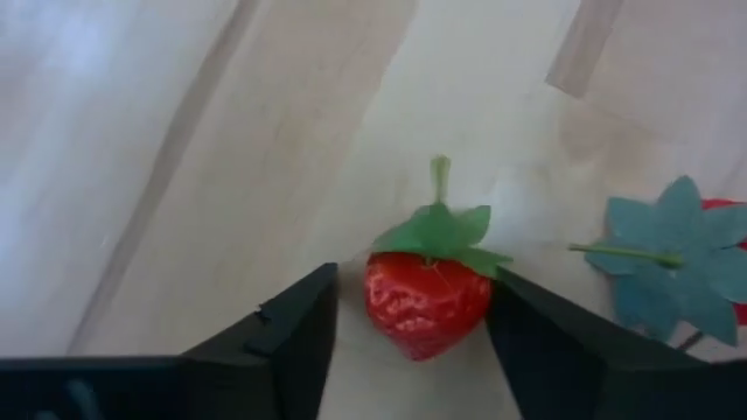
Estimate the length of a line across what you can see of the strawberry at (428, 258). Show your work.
Physical size ≈ 3.0 cm
Edges: (390, 231), (489, 301)
Apparent size = √((489 - 390)² + (301 - 231)²) = 121 px
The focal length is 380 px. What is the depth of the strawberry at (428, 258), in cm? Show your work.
Depth = focal length · physical size / apparent size = 380 · 3.0 / 121 = 9.4 cm
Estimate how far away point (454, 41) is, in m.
0.127
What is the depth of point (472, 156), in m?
0.123
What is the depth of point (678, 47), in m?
0.120
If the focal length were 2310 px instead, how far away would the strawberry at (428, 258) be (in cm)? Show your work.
Depth = focal length · physical size / apparent size = 2310 · 3.0 / 121 = 57.3 cm
